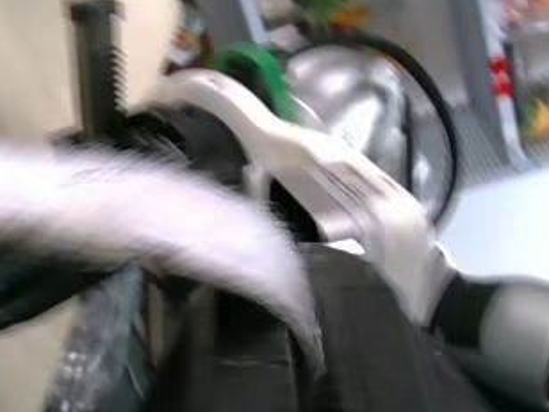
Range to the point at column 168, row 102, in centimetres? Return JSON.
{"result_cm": 20.4}
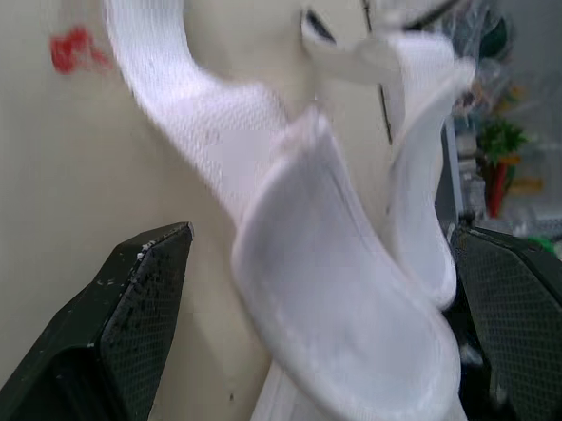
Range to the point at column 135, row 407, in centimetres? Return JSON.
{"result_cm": 6.8}
